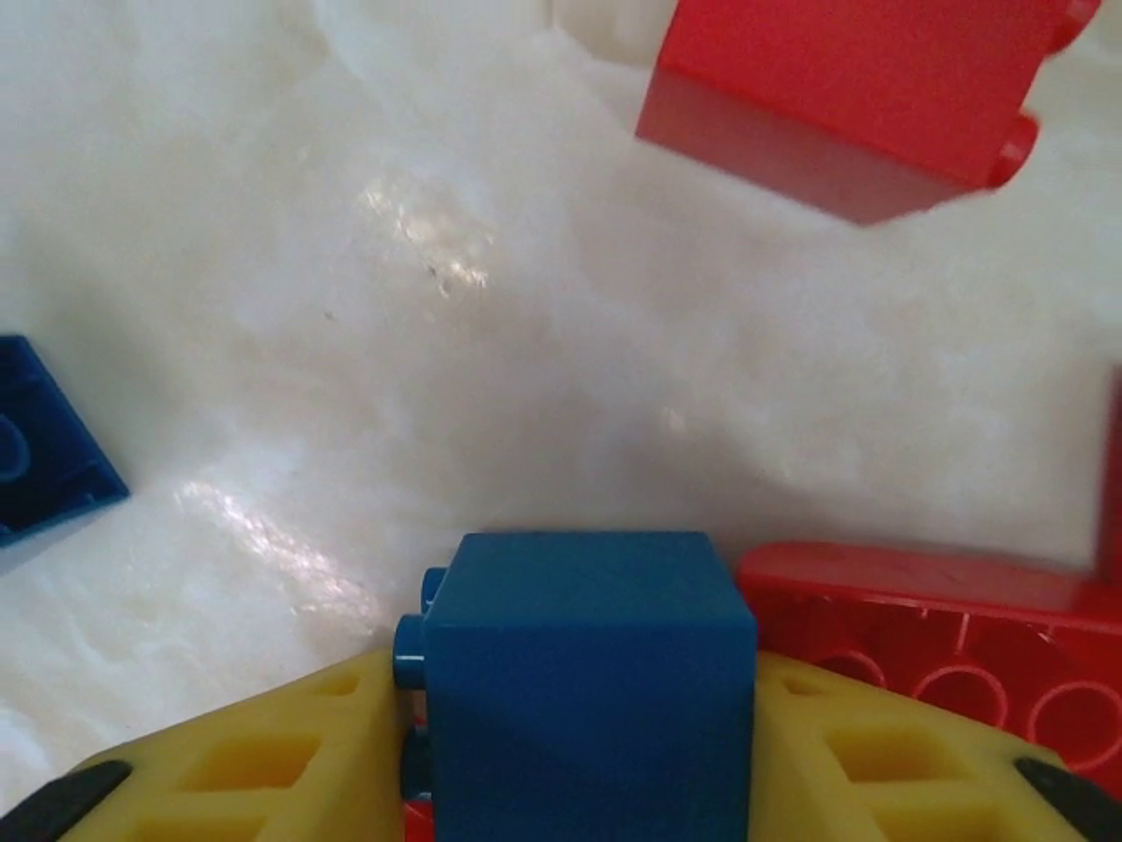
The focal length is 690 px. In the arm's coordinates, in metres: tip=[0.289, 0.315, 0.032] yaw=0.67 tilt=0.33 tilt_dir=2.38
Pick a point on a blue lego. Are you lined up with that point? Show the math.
Blue lego: pixel (586, 667)
Where the gripper would land: (565, 689)
Error right in the picture ~ 0.003 m
Error up in the picture ~ 0.010 m
Picture right, in the arm's axes = (cos(yaw), sin(yaw)) = (cos(0.67), sin(0.67)) = (0.784, 0.621)
Picture up, in the arm's axes = (-sin(yaw), cos(yaw)) = (-0.621, 0.784)
Move = error right * picture right + error up * picture up = 0.003 * (0.784, 0.621) + 0.010 * (-0.621, 0.784) = (-0.004, 0.010) m
Goal = tip + move = (0.289, 0.315) + (-0.004, 0.010) = (0.285, 0.325) m
Length of the move = sqrt((-0.004)**2 + 0.010**2) = 0.011 m
Lined up (within 0.02 m)? 0.011 < 0.02, so yes
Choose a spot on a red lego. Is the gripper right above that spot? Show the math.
Red lego: pixel (868, 88)
Where the gripper would land: (565, 689)
Error right in the picture ~ 0.033 m
Error up in the picture ~ 0.074 m
Picture right, in the arm's axes = (cos(yaw), sin(yaw)) = (cos(0.67), sin(0.67)) = (0.784, 0.621)
Picture up, in the arm's axes = (-sin(yaw), cos(yaw)) = (-0.621, 0.784)
Move = error right * picture right + error up * picture up = 0.033 * (0.784, 0.621) + 0.074 * (-0.621, 0.784) = (-0.020, 0.079) m
Goal = tip + move = (0.289, 0.315) + (-0.020, 0.079) = (0.269, 0.394) m
Length of the move = sqrt((-0.020)**2 + 0.079**2) = 0.081 m
Lined up (within 0.02 m)? 0.081 >= 0.02, so no
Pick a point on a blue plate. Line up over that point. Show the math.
Blue plate: pixel (44, 465)
Where the gripper would land: (565, 689)
Error right in the picture ~ -0.082 m
Error up in the picture ~ 0.028 m
Picture right, in the arm's axes = (cos(yaw), sin(yaw)) = (cos(0.67), sin(0.67)) = (0.784, 0.621)
Picture up, in the arm's axes = (-sin(yaw), cos(yaw)) = (-0.621, 0.784)
Move = error right * picture right + error up * picture up = -0.082 * (0.784, 0.621) + 0.028 * (-0.621, 0.784) = (-0.082, -0.029) m
Goal = tip + move = (0.289, 0.315) + (-0.082, -0.029) = (0.207, 0.286) m
Length of the move = sqrt((-0.082)**2 + (-0.029)**2) = 0.087 m
Already lined up (within 0.02 m)? 0.087 >= 0.02, so no
